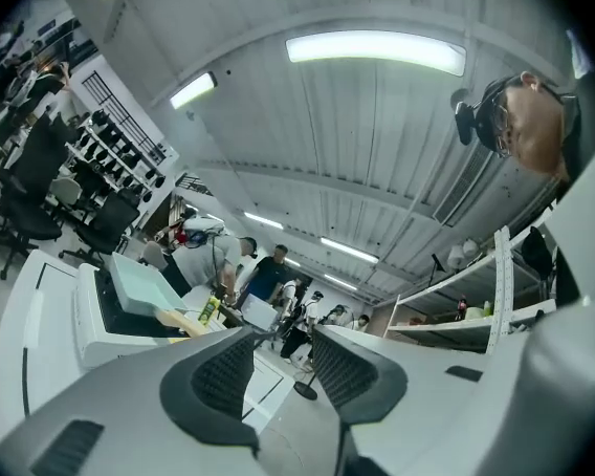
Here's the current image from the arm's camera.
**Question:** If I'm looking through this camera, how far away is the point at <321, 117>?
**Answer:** 157.6 cm.

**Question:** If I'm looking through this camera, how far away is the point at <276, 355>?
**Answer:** 260.2 cm.

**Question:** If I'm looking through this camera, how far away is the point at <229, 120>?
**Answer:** 205.6 cm.

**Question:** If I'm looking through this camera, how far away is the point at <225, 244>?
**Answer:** 140.8 cm.

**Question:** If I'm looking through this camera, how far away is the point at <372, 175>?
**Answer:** 193.4 cm.

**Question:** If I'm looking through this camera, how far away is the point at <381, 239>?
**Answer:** 292.5 cm.

